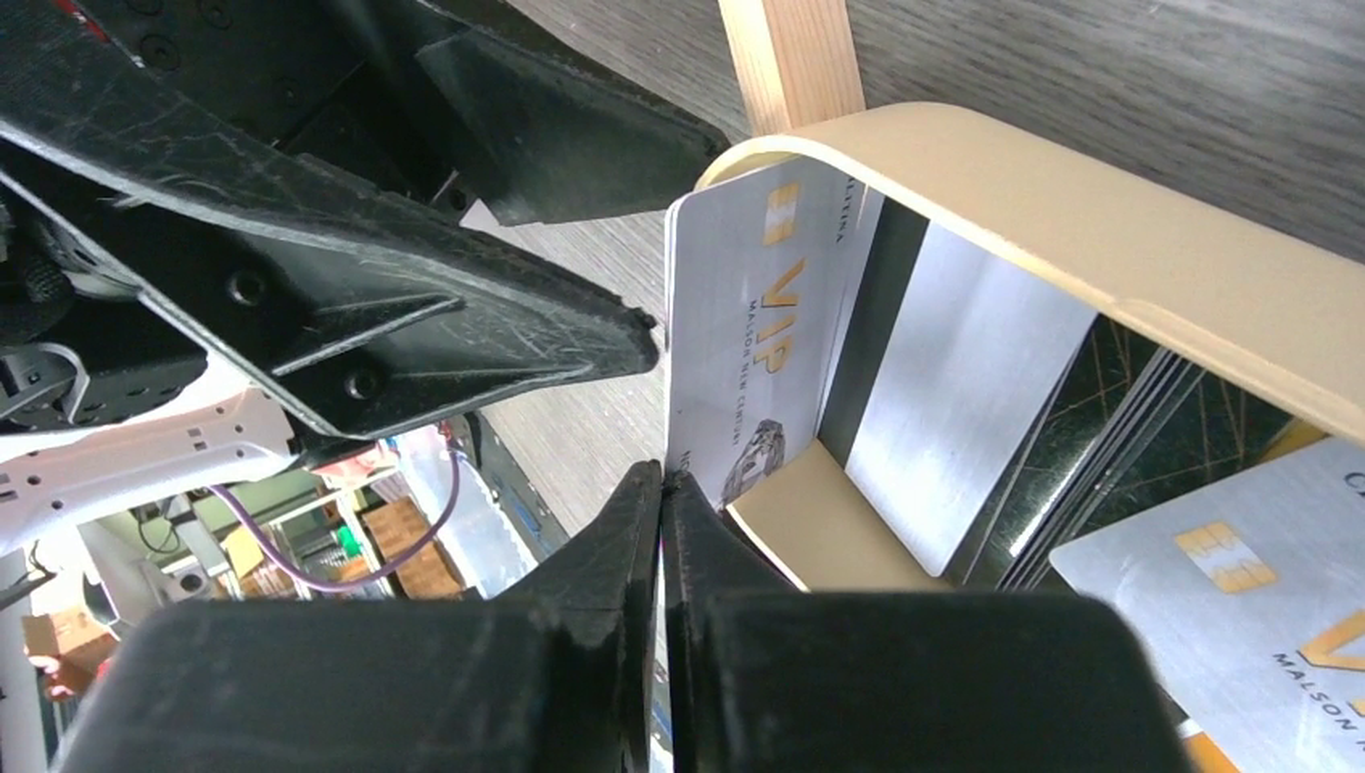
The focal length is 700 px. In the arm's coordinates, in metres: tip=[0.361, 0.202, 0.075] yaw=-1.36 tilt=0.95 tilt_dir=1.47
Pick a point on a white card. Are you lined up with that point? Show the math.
White card: pixel (749, 338)
Where the gripper would land, going straight down: (747, 435)
Offset right in the picture ≈ 0.003 m
Offset up in the picture ≈ 0.029 m
Picture right, in the arm's axes = (cos(yaw), sin(yaw)) = (cos(-1.36), sin(-1.36)) = (0.209, -0.978)
Picture up, in the arm's axes = (-sin(yaw), cos(yaw)) = (0.978, 0.209)
Move = offset right · picture right + offset up · picture up = 0.003 · (0.209, -0.978) + 0.029 · (0.978, 0.209) = (0.029, 0.003) m
Target = tip + move = (0.361, 0.202) + (0.029, 0.003) = (0.390, 0.205) m
Distance to move = √(0.029² + 0.003²) = 0.029 m
Lined up (within 0.02 m)? 0.029 ≥ 0.02, so no
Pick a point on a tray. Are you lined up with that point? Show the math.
Tray: pixel (1030, 194)
Where the gripper would land, going straight down: (747, 435)
Offset right in the picture ≈ 0.044 m
Offset up in the picture ≈ 0.067 m
Picture right, in the arm's axes = (cos(yaw), sin(yaw)) = (cos(-1.36), sin(-1.36)) = (0.209, -0.978)
Picture up, in the arm's axes = (-sin(yaw), cos(yaw)) = (0.978, 0.209)
Move = offset right · picture right + offset up · picture up = 0.044 · (0.209, -0.978) + 0.067 · (0.978, 0.209) = (0.075, -0.029) m
Target = tip + move = (0.361, 0.202) + (0.075, -0.029) = (0.436, 0.173) m
Distance to move = √(0.075² + (-0.029)²) = 0.080 m
Lined up (within 0.02 m)? 0.080 ≥ 0.02, so no
